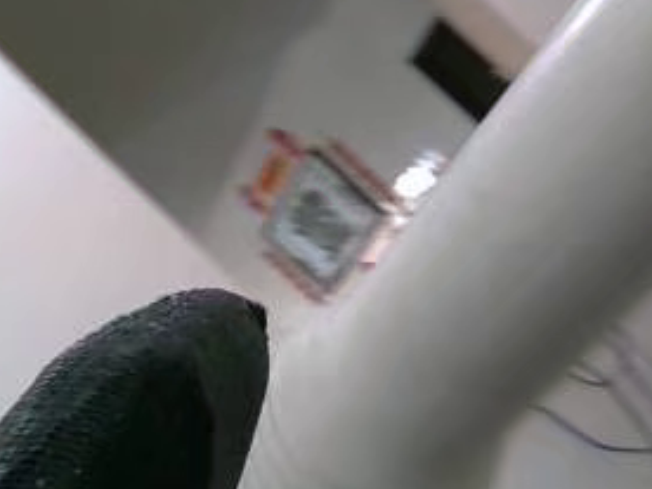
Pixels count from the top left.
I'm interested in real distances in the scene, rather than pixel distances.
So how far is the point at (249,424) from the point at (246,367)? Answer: ~0.005 m
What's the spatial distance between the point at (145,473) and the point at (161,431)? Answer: ~0.004 m
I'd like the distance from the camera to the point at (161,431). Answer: ~0.079 m
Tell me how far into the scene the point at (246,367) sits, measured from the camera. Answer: ~0.097 m
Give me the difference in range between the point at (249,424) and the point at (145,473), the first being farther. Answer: ~0.020 m
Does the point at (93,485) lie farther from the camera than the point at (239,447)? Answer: no
